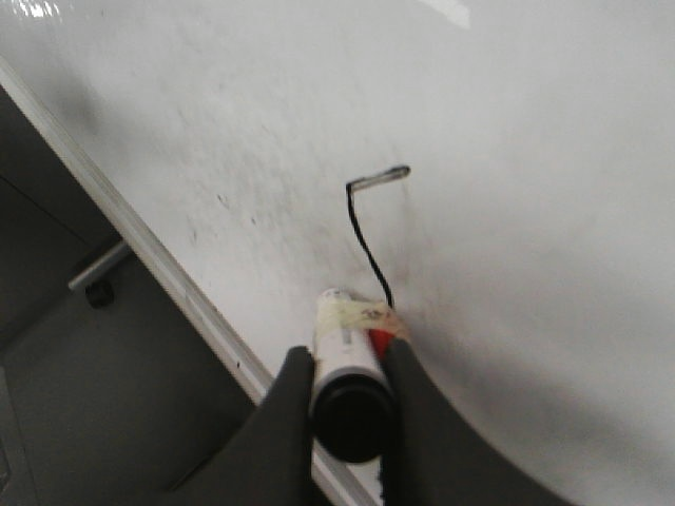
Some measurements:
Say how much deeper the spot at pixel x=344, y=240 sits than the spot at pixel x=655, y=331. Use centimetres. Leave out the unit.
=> 6.7
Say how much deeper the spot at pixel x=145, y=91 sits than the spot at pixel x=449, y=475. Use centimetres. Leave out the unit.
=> 21.8
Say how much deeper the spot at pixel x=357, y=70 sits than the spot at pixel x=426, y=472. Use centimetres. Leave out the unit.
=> 12.5
